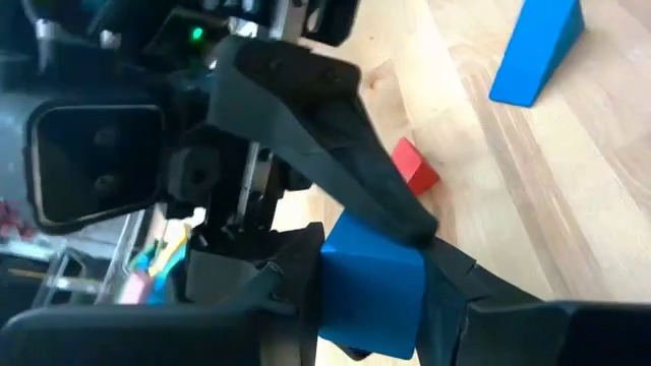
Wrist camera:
* **camera range to the spot at pixel (272, 78):** 110 millimetres
* **range to the spot at pixel (626, 64):** 177 millimetres
* **the spot at pixel (505, 52) or the spot at pixel (105, 254) in front:** the spot at pixel (505, 52)
* **depth to the spot at pixel (527, 97):** 202 millimetres
* **the spot at pixel (272, 78) → the spot at pixel (527, 97) length:** 171 millimetres
* **depth at the spot at pixel (331, 322):** 88 millimetres
* **the spot at pixel (331, 322) / the spot at pixel (444, 302) distance:** 34 millimetres
